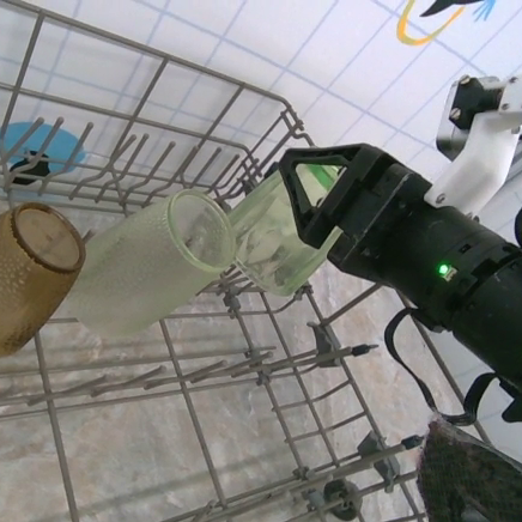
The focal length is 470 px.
Query: If the gripper and the amber-brown tumbler were listed in the camera's left-to-right order, would the amber-brown tumbler come first?
(a) yes
(b) no
Result: a
Query: Would shifting the gripper to the right, as the camera sees it, shrink its sideways misalignment with the amber-brown tumbler?
(a) no
(b) yes
Result: a
